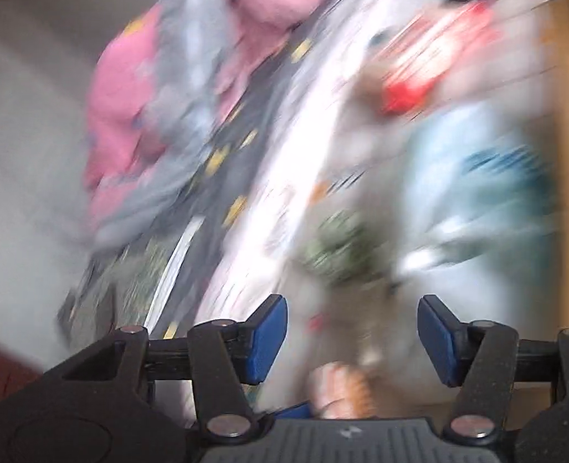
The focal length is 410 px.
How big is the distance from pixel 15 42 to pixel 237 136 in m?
3.370

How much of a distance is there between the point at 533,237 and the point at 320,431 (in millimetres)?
192

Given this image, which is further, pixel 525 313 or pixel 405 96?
pixel 405 96

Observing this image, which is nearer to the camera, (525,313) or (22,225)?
(525,313)

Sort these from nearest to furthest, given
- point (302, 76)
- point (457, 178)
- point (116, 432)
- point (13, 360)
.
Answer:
1. point (116, 432)
2. point (457, 178)
3. point (302, 76)
4. point (13, 360)

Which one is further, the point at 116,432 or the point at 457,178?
the point at 457,178

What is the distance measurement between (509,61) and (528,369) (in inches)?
18.45

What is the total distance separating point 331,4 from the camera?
0.960 m

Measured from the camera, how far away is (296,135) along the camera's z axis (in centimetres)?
61.2

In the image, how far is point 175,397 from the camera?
0.487 m

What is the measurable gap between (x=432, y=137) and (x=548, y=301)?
0.159 metres

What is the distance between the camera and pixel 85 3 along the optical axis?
270.5 cm

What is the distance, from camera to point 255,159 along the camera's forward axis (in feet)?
2.453

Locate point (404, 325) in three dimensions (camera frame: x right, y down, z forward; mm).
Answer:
(81, 65, 271)

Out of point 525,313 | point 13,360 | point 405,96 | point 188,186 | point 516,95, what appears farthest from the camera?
point 13,360

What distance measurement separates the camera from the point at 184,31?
93.3 cm

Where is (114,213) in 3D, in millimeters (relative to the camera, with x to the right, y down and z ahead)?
(-537, -49, 1223)

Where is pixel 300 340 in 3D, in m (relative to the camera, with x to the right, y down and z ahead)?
(0.016, 0.126, 0.466)

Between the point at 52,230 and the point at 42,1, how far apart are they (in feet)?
6.835

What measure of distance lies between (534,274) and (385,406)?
0.679 ft

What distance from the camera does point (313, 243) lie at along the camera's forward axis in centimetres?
49.0

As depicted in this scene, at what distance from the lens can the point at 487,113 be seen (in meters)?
0.282

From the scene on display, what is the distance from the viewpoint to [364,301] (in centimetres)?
42.3
